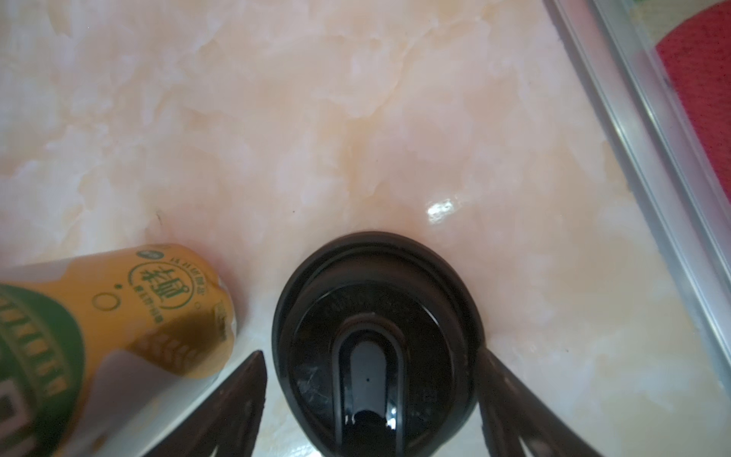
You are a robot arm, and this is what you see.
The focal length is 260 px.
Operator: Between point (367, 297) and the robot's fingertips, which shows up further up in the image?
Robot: point (367, 297)
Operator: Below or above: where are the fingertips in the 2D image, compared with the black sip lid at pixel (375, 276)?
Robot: below
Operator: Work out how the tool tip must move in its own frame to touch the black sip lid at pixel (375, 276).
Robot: right by 0.3 cm / up by 2.7 cm / forward by 1.3 cm
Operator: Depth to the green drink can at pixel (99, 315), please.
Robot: 6.6 cm
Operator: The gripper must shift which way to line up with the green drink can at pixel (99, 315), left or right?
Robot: left
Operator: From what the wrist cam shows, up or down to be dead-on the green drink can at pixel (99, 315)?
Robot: up
